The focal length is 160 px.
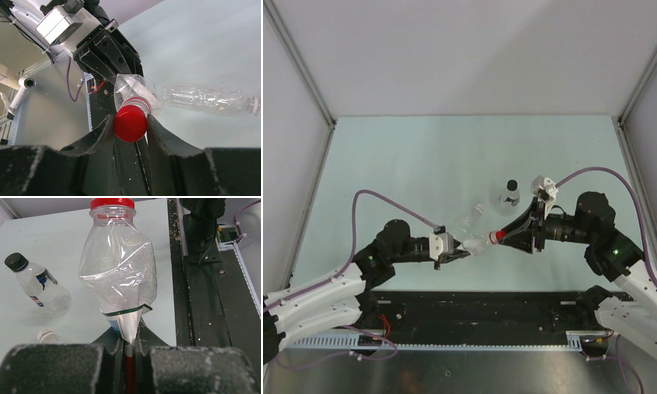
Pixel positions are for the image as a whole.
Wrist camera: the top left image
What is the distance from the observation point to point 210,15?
53.4 cm

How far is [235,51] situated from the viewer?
432mm

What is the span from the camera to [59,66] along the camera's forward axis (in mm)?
756

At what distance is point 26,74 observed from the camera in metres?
0.846

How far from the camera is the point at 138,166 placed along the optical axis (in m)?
0.384

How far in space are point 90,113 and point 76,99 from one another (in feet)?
0.330

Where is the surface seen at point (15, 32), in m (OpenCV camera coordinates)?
(-0.789, -0.449, 1.066)

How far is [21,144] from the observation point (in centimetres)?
58.6

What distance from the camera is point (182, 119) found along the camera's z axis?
0.398 m

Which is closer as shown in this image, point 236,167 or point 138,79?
point 236,167

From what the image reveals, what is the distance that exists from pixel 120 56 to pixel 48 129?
0.478m

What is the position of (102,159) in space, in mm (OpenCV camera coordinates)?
(-13, 27, 70)

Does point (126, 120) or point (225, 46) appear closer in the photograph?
point (126, 120)

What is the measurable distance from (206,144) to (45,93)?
0.652 metres

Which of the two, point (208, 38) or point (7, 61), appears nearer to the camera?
point (208, 38)

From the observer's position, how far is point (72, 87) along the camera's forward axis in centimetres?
63.6

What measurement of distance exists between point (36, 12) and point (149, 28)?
397 millimetres

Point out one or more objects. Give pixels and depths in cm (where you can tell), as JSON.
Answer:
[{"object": "white cap", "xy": [256, 107]}, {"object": "red cap", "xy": [130, 123], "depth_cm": 13.7}]
